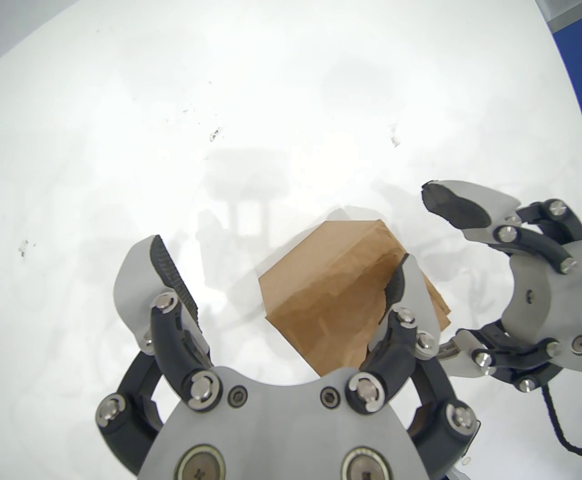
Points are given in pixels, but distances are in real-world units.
1. What's the length of the vector from the point at column 306, row 369 to the point at column 485, row 177? Tell me briefly.
It's about 10.7 inches.
2. What's the length of the vector from the point at column 97, row 62 to the point at column 197, row 67? Tell me briefly.
It's about 2.9 inches.
3. What's the length of the vector from the point at column 227, row 287 to the point at column 113, row 123? Tell me briefly.
It's about 6.1 inches.
